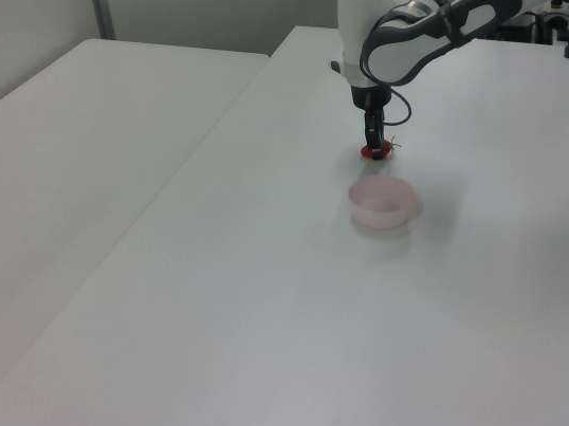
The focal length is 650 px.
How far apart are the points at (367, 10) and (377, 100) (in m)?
0.184
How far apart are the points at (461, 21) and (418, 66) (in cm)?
9.8
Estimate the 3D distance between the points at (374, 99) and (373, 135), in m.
0.068
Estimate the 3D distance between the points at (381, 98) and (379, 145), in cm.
9.3
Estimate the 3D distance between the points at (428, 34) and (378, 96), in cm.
23.4
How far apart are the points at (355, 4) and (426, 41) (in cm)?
16.1
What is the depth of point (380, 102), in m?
1.208
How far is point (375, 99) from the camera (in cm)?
120.3
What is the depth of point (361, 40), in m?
1.119
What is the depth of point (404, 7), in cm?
106.2
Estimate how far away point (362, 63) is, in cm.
115.2
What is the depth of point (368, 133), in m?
1.220
